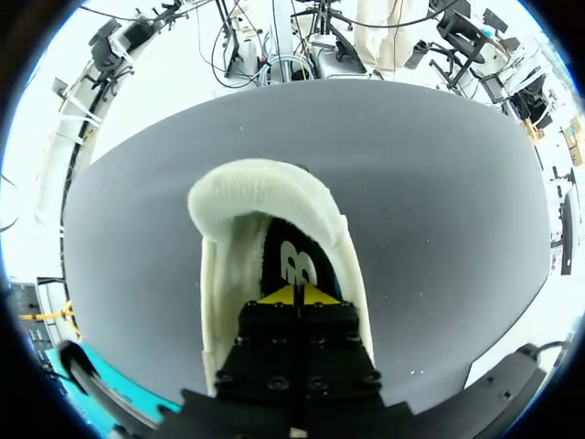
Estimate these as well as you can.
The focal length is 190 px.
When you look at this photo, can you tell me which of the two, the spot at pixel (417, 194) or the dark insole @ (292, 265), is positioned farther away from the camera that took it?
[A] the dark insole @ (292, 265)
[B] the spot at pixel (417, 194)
B
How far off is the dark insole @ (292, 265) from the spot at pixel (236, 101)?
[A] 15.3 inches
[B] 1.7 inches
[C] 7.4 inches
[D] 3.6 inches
C
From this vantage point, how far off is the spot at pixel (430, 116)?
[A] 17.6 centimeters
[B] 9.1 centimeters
A
